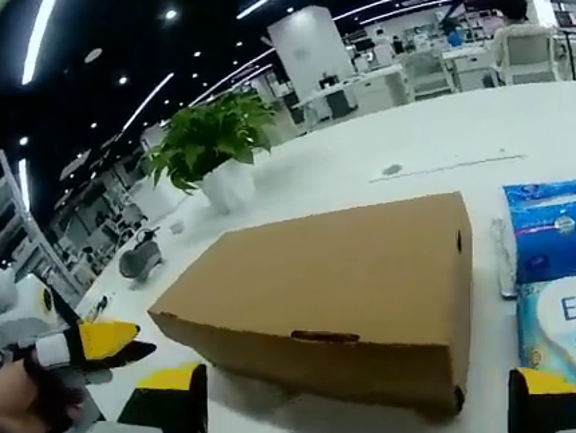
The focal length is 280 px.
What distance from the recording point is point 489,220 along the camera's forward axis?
0.271 meters

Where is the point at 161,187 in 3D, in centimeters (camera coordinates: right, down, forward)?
(-65.5, -16.0, 134.2)

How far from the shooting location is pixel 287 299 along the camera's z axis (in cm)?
18.2

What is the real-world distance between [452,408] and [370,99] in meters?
3.270

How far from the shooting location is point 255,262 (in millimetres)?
257

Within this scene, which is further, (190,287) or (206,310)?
(190,287)

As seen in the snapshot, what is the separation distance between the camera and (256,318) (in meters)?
0.181

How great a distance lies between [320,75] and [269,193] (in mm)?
5281

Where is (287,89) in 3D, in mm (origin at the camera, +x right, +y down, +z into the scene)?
(-128, -2846, 5902)

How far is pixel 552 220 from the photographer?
15.2 cm

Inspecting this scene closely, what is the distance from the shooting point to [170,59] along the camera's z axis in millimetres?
4351

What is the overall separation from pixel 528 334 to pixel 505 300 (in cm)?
7.7

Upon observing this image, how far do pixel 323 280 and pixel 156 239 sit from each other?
1068 mm

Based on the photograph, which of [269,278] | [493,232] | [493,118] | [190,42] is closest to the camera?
[269,278]

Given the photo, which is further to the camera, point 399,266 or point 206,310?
point 206,310

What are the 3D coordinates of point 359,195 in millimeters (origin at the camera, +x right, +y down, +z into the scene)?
(125, -39, 487)

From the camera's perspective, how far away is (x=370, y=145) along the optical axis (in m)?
0.692

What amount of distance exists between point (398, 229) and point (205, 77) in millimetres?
7238

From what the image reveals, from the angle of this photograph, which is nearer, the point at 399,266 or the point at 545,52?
the point at 399,266

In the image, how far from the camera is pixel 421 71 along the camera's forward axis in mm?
2527

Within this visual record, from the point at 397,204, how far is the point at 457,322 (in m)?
0.125

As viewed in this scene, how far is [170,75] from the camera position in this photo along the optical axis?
193.83 inches

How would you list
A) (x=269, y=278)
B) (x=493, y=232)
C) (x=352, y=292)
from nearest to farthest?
(x=352, y=292), (x=269, y=278), (x=493, y=232)
